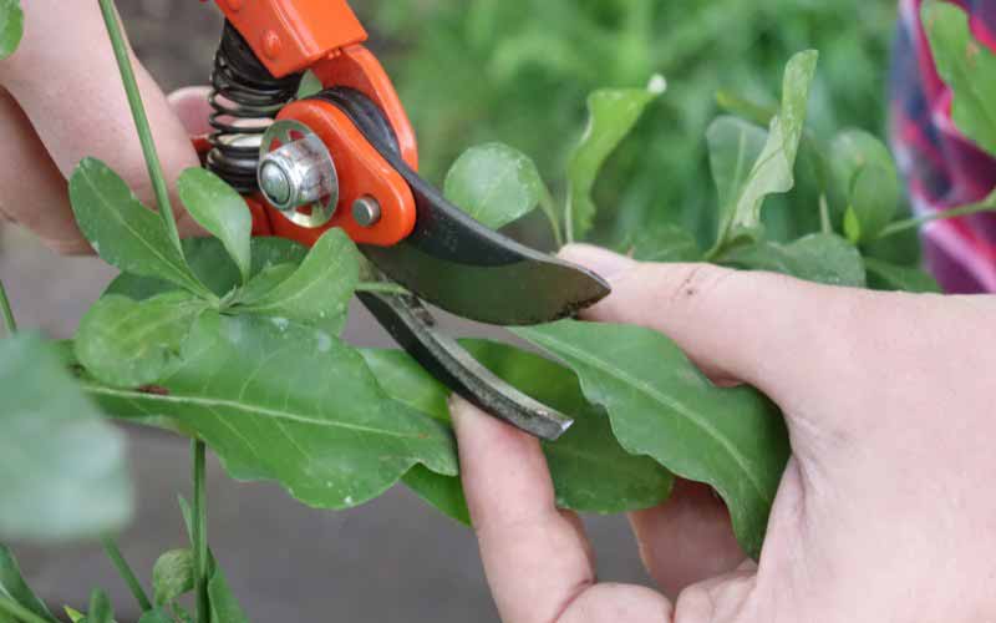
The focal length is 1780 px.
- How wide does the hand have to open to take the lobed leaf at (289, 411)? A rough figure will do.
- ~3 centimeters
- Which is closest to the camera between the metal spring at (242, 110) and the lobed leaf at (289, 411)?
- The lobed leaf
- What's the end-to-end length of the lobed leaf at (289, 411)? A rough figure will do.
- ~7 centimeters
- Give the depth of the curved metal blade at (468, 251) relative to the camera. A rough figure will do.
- ~33 centimeters
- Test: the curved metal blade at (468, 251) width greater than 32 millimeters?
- No
